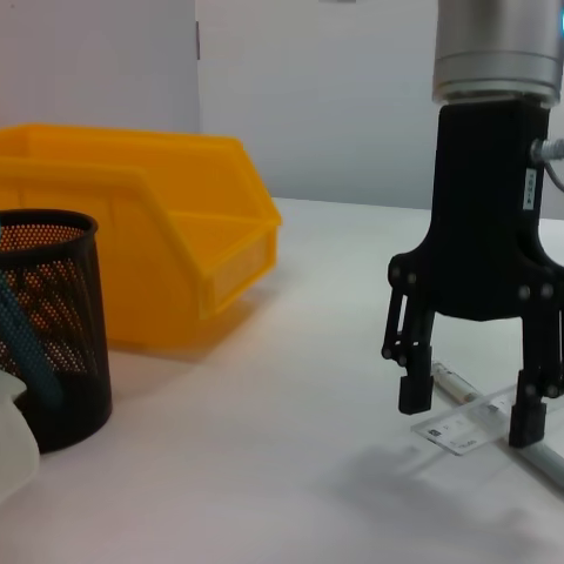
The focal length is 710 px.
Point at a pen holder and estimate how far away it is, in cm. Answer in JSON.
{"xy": [41, 300], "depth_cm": 33.1}
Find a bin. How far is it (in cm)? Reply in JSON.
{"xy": [182, 208], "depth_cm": 55.4}
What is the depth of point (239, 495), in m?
0.32
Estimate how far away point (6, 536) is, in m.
0.29
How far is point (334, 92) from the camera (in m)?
0.89
